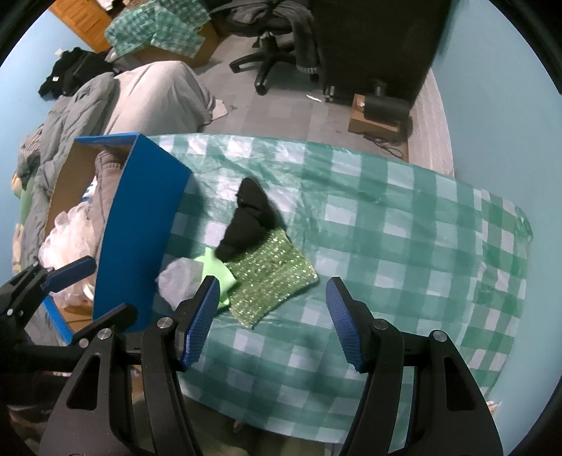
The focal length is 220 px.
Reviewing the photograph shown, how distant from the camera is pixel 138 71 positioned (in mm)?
791

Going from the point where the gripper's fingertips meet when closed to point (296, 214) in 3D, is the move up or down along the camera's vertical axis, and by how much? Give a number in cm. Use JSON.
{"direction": "up", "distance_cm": 5.1}

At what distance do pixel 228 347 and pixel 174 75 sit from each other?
116.1 centimetres

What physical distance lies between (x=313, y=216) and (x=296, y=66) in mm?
1124

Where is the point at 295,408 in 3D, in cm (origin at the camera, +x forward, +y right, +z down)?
(20.3, 3.1, 23.0)

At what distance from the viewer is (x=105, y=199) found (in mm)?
217

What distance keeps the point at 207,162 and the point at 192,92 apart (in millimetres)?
989

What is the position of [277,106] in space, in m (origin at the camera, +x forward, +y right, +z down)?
(1.080, 0.034, -0.675)

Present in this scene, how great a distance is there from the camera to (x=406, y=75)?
61.8cm

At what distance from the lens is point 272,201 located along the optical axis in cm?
25.3

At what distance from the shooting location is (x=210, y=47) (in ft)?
4.176

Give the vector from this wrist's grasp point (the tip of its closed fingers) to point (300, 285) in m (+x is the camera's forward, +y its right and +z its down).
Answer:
(0.091, 0.029, 0.024)

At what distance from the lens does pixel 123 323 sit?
10.8cm

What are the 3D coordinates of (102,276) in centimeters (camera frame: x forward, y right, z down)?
(17.3, -17.7, 5.1)

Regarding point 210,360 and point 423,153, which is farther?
point 423,153

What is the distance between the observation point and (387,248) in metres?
0.216

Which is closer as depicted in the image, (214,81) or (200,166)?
(200,166)

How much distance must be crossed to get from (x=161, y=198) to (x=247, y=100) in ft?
3.750

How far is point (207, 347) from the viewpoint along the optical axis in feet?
0.790

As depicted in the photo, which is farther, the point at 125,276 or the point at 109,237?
the point at 125,276

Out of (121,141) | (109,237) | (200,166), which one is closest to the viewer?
(109,237)

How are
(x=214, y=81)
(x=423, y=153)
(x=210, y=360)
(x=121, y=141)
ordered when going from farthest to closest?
(x=214, y=81) > (x=423, y=153) > (x=210, y=360) > (x=121, y=141)

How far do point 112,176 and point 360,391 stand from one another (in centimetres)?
42.3

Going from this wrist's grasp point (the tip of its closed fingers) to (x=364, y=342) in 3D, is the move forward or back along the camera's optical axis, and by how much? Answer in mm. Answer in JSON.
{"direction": "back", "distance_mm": 62}

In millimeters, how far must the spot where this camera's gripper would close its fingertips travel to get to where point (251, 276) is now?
104

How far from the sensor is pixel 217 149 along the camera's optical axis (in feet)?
0.922

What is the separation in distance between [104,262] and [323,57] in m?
1.006
